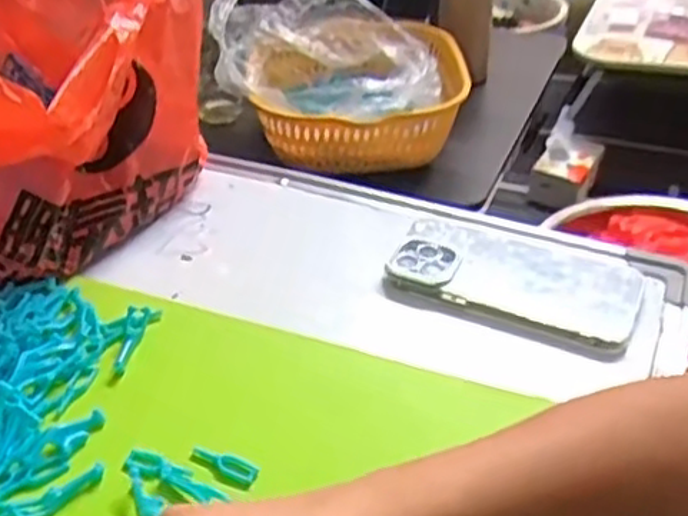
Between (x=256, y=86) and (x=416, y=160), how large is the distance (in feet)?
0.566

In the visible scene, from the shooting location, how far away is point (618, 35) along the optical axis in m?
1.432

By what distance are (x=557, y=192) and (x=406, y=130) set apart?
69.9 centimetres

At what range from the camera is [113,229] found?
564mm

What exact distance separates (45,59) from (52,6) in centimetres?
4.8

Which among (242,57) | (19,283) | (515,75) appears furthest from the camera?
(515,75)

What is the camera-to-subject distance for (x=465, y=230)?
0.598 m

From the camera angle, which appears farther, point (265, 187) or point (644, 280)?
point (265, 187)

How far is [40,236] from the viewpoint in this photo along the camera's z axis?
1.703ft

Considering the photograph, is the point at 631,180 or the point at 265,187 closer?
the point at 265,187

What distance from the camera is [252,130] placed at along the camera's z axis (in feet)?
2.938

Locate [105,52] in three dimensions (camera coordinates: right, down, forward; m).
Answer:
(-0.150, -0.130, 0.514)

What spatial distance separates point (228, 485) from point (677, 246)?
2.932 ft

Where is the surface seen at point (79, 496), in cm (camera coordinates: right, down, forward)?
(-13.6, 12.3, 41.4)

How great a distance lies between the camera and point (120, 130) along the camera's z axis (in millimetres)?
576

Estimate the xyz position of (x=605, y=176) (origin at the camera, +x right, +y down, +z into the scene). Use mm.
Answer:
(493, -154, 1587)

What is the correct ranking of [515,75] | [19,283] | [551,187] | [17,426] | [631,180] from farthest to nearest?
[631,180] → [551,187] → [515,75] → [19,283] → [17,426]

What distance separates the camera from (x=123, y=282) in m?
0.548

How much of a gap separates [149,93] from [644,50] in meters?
1.063

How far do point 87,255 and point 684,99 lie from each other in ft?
4.166

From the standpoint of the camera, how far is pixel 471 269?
566 millimetres

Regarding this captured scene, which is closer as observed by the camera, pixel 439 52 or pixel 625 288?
pixel 625 288

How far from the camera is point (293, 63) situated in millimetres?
887
